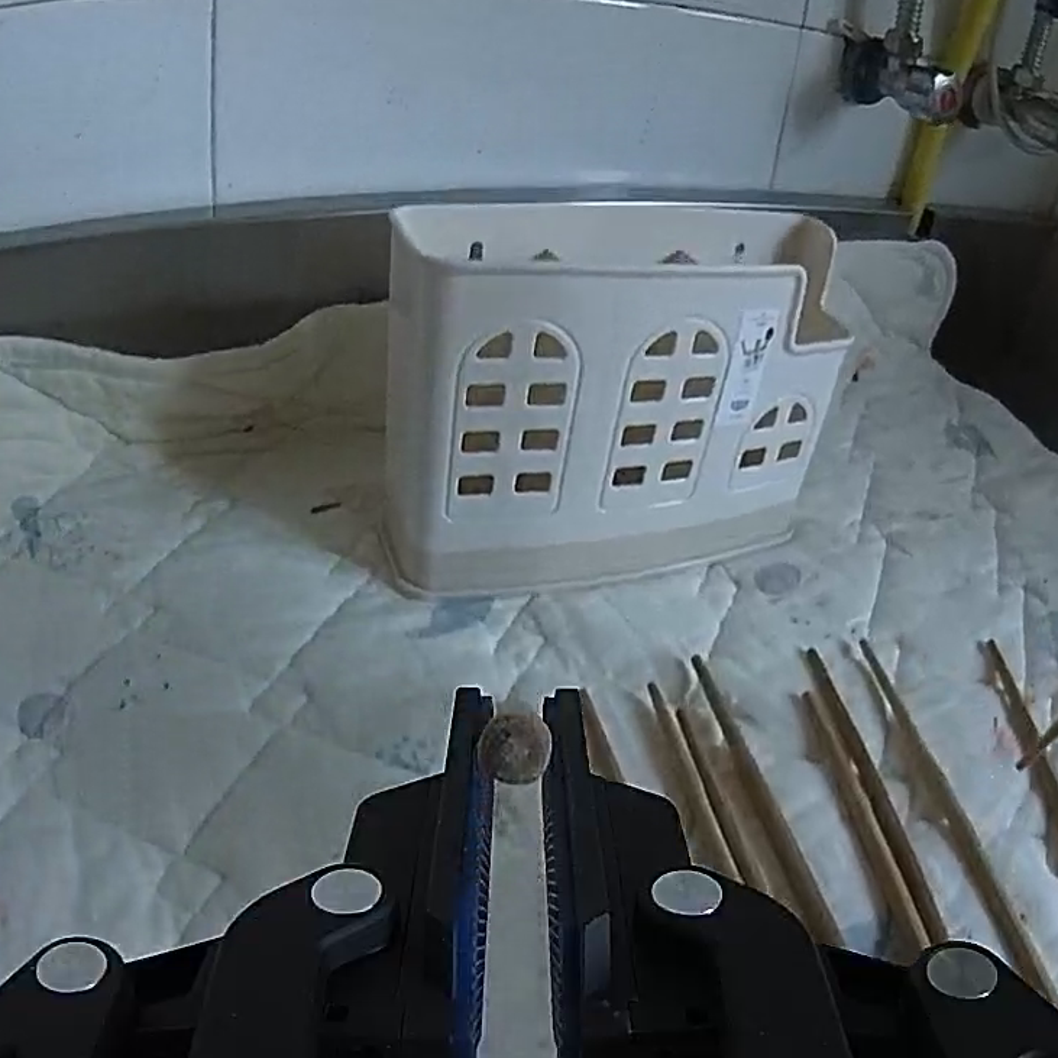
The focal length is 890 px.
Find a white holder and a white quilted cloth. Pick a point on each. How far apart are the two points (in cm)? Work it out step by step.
White holder: at (605, 387), depth ≈ 31.9 cm
White quilted cloth: at (51, 636), depth ≈ 30.7 cm
Offset in the image plane ≈ 23.1 cm
Depth offset = 31.9 - 30.7 = 1.2 cm
Straight-line distance = √(offset in the image plane² + depth offset²) = √(23.1² + 1.2²) = 23.1 cm
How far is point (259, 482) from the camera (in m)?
0.40
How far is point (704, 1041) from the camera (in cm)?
6.4
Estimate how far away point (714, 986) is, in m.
0.07
